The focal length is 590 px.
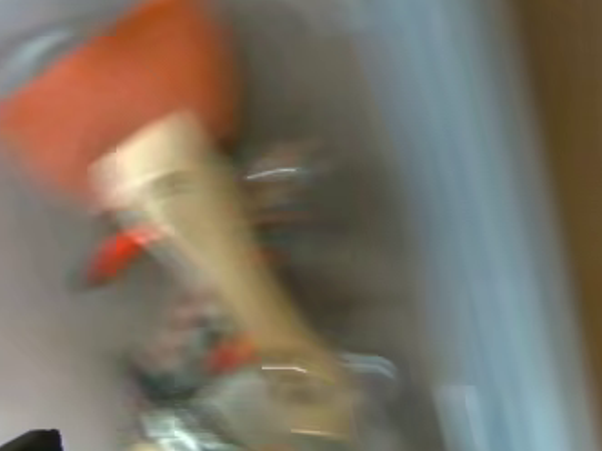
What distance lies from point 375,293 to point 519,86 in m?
0.114

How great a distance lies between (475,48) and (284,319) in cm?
14.8

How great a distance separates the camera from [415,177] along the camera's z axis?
262mm

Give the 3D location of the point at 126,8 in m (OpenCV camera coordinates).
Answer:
(-0.073, -0.091, 0.256)

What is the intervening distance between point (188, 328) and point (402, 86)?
0.459 ft

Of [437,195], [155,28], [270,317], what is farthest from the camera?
[437,195]

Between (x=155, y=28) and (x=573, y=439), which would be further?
(x=573, y=439)

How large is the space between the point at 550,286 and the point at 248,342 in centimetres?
14.4

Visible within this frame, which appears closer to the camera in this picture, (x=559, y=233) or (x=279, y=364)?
(x=279, y=364)

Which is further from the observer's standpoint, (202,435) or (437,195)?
(437,195)

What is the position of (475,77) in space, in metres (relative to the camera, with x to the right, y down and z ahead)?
(0.078, -0.066, 0.260)

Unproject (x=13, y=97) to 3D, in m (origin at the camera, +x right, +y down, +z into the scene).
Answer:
(-0.118, -0.053, 0.253)

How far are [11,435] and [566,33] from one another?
12.02 inches

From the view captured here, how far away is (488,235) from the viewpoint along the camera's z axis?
0.264 metres

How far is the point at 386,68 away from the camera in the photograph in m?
0.259

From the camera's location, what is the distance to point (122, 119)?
233 millimetres

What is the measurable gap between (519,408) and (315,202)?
0.447ft

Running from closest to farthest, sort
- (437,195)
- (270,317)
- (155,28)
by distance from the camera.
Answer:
(270,317)
(155,28)
(437,195)

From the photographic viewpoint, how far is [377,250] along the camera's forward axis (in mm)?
263

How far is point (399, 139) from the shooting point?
0.856ft

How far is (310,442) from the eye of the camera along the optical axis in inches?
8.77

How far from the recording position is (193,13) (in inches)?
9.77

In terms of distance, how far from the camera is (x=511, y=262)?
10.42 inches
